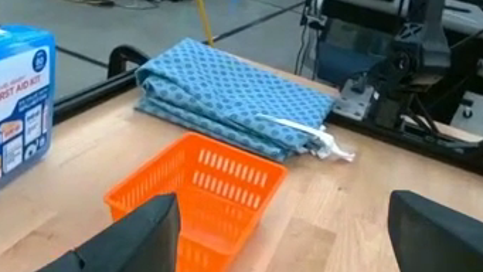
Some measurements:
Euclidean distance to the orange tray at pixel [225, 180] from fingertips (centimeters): 37.7
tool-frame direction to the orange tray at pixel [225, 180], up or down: down
